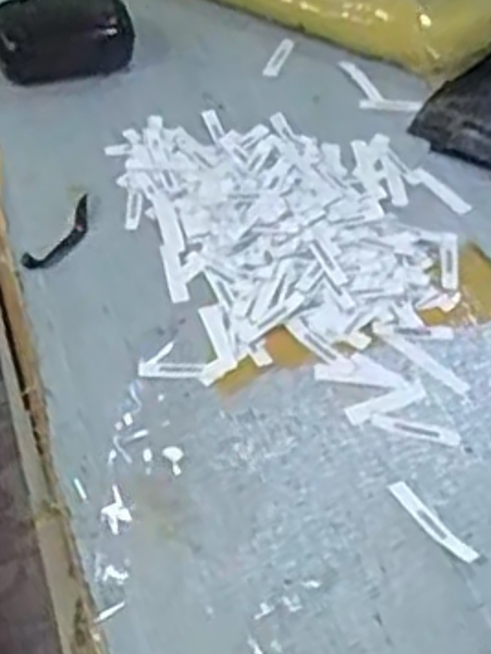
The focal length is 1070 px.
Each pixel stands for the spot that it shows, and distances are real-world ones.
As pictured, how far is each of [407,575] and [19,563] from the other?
22.53 inches

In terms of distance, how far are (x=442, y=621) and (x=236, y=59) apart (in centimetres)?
34.3

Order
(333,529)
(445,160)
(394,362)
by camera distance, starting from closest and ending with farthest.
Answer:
(333,529) < (394,362) < (445,160)

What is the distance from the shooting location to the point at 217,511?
0.424 m

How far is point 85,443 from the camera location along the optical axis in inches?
17.24

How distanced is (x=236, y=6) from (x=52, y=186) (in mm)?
191

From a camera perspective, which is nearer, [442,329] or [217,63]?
[442,329]

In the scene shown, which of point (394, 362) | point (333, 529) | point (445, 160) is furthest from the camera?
point (445, 160)

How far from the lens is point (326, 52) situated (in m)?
0.613

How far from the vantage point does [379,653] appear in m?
0.391

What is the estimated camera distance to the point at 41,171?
0.543 metres

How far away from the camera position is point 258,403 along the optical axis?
459 millimetres

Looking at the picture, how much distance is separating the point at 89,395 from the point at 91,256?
0.276ft

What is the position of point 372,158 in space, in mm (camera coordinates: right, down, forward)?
(66, -88, 563)

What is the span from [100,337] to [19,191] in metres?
0.106

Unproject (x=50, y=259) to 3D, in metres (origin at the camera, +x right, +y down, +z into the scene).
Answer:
(-0.092, -0.032, 0.502)

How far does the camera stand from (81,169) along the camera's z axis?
0.540 m

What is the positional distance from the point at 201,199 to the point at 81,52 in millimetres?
126

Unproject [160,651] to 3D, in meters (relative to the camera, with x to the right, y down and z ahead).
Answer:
(-0.030, 0.114, 0.383)

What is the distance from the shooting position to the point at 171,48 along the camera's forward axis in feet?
2.045

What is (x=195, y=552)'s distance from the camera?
0.412 m

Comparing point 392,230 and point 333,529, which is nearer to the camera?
point 333,529

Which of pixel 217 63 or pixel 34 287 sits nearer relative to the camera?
pixel 34 287
